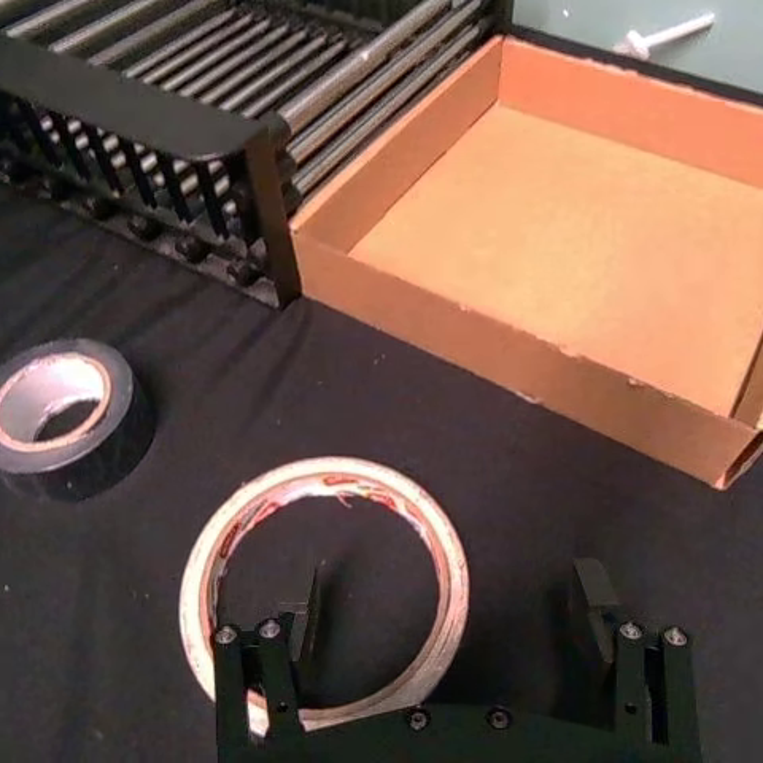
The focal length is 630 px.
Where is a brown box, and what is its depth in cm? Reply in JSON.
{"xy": [579, 240], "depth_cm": 31.3}
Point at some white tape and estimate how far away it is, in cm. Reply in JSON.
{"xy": [326, 476], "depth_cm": 22.9}
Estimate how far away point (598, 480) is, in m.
0.23
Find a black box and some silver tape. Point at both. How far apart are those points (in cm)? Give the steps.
Black box: at (102, 88), depth: about 23.7 cm
Silver tape: at (127, 428), depth: about 22.2 cm
Offset in the image plane: about 13.0 cm
Depth offset = 23.7 - 22.2 = 1.5 cm
Distance = sqrt(offset in the image plane^2 + depth offset^2) = sqrt(13.0^2 + 1.5^2) = 13.1 cm
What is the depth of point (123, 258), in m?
0.31
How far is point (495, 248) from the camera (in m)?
0.31
